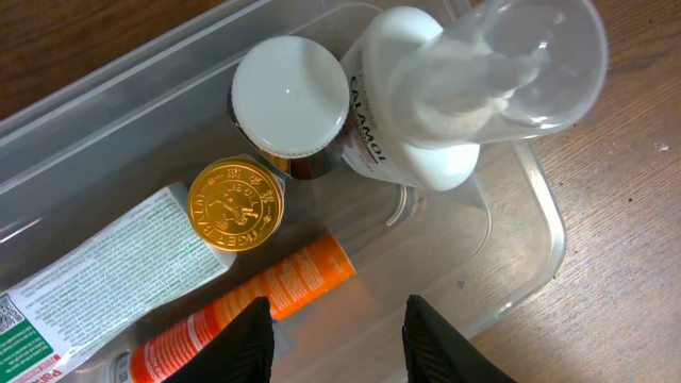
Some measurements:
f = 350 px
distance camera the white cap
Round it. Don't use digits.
eight centimetres

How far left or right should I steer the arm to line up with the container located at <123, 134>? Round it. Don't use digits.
left by twelve centimetres

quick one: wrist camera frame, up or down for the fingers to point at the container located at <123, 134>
up

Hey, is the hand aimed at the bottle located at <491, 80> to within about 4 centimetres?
no

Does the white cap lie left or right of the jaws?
left

